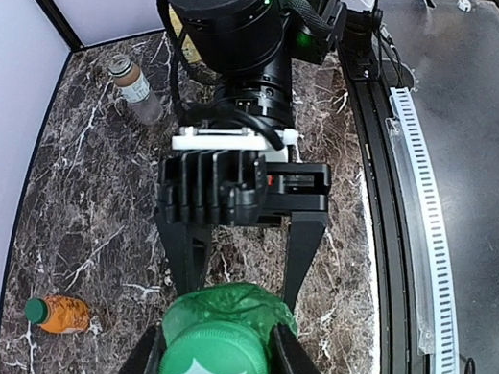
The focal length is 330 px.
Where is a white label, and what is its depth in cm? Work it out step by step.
Location: (136, 91)
Endpoints: (125, 98), (147, 82)
Apparent size = √((147 − 125)² + (98 − 82)²) = 27 px
Physical size ≈ 4.9 cm
Depth = focal length × physical size / apparent size = 330 × 4.9 / 27 = 59.9 cm
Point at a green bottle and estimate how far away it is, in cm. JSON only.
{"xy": [217, 326], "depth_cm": 8.2}
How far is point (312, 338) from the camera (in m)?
0.416
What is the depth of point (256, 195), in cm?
10.8
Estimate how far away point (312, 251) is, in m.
0.165
